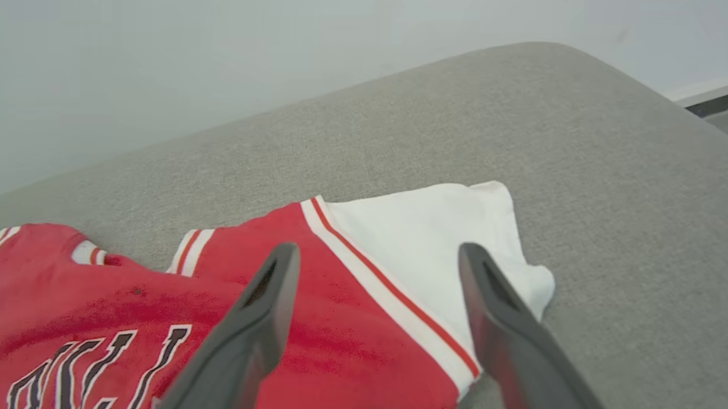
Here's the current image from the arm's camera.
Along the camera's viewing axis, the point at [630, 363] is 170mm out.
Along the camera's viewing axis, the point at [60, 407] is 175mm out.
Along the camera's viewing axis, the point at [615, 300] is 194mm out.
